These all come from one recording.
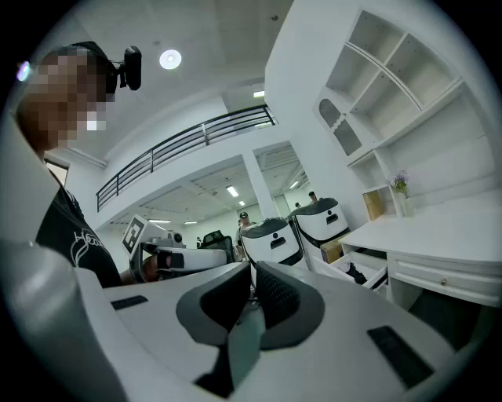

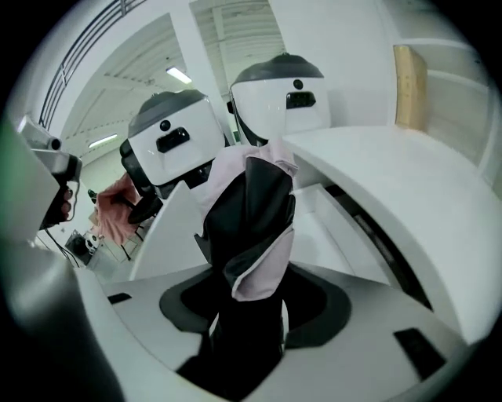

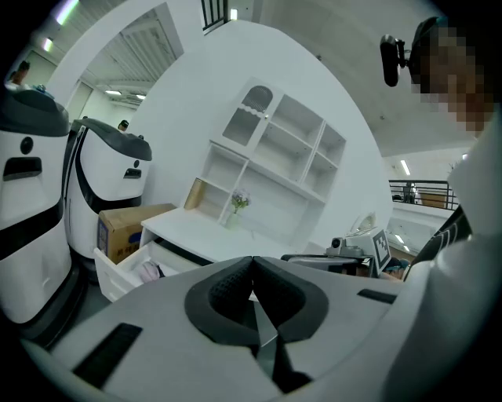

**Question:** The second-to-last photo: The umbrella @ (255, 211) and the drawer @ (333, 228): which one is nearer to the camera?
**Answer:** The umbrella.

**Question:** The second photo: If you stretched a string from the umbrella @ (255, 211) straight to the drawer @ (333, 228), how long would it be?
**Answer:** About 26 cm.

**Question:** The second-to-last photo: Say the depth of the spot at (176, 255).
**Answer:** About 18 cm.

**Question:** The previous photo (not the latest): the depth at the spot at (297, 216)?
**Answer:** About 34 cm.

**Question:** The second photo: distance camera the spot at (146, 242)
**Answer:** About 13 cm.

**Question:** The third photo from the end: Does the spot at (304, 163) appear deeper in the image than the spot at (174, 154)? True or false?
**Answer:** False.

